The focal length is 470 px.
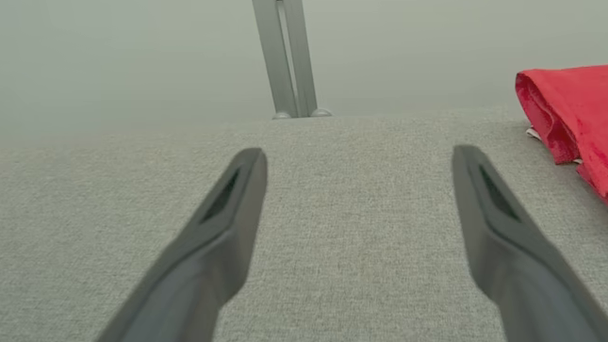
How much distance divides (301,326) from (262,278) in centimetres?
4.4

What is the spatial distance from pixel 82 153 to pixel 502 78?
62.8 centimetres

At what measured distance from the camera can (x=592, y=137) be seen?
0.312m

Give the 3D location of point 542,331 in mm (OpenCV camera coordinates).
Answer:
(33, 22, 65)

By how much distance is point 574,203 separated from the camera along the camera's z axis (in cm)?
30.7

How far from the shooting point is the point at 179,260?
0.081 metres

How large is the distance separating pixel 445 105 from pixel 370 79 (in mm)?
138

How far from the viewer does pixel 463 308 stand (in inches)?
10.00

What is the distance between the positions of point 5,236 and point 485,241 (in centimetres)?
40.0

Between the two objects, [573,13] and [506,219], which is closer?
[506,219]

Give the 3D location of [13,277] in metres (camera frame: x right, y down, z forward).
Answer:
(-0.196, 0.071, 0.336)

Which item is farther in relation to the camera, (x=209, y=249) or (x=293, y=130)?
(x=293, y=130)

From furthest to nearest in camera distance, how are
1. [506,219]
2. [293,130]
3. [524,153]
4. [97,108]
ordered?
[97,108]
[293,130]
[524,153]
[506,219]

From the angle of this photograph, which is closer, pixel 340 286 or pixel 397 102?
pixel 340 286

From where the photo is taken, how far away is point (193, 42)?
0.798m

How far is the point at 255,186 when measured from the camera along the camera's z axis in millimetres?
103

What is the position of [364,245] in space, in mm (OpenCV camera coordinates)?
(40, 48, 306)

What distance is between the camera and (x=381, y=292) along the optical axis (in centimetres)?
27.2

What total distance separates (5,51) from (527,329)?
1.015m

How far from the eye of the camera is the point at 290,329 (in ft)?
0.863

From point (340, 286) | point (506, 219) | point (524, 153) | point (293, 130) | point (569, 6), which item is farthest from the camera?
point (569, 6)

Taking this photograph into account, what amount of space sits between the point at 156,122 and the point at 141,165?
470mm

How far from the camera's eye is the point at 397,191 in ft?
1.140
